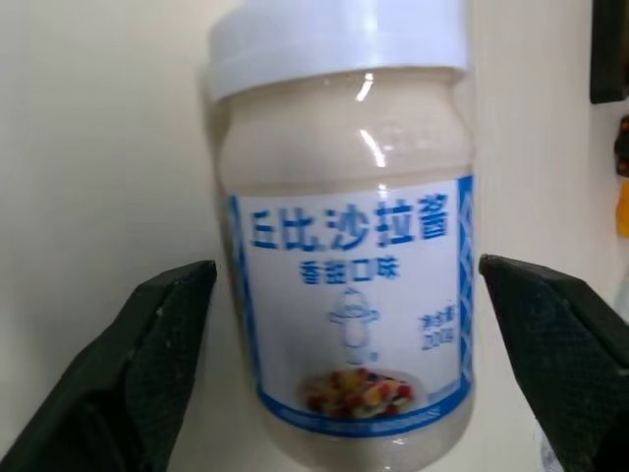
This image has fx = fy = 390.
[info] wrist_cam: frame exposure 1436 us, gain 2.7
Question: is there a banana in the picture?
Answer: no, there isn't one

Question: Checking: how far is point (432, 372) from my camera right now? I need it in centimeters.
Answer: I'd say 8.3 cm.

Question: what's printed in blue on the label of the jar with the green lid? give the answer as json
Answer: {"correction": "the jar's lid is white, not green", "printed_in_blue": "chinese characters, a small doll-like figure and a border"}

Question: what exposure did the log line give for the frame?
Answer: the log gives an exposure of 1436 us.

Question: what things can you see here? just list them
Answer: a jar of salad dressing, two dark gripper fingers, a pale surface, some partly visible dark and orange items at the right edge

